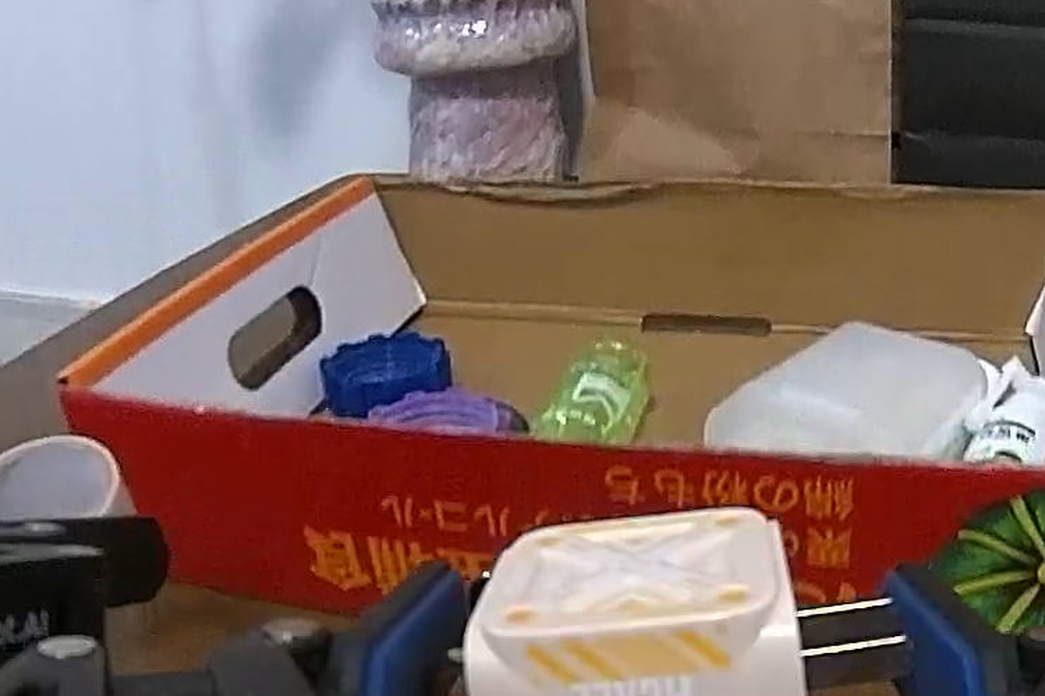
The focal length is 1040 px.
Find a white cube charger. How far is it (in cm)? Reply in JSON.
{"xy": [629, 656], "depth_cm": 11.4}
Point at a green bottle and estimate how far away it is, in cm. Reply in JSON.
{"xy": [598, 404], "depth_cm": 35.2}
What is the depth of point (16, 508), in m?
0.210
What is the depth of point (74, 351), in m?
0.495
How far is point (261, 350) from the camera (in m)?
0.386
